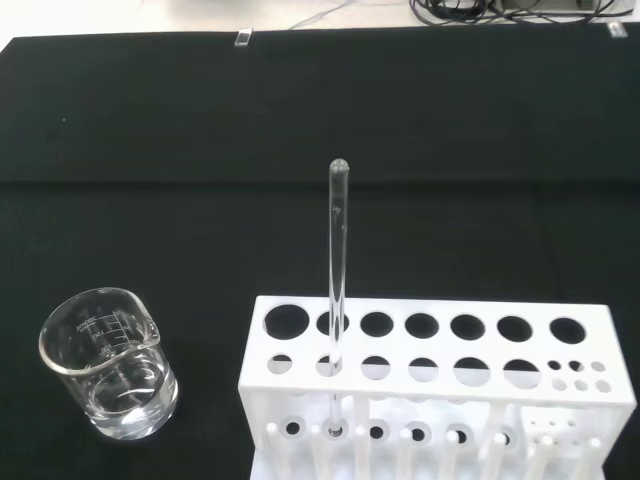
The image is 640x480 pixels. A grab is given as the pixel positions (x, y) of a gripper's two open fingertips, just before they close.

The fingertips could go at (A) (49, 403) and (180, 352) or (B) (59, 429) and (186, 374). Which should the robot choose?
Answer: A

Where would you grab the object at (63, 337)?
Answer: [[41, 390], [168, 320]]

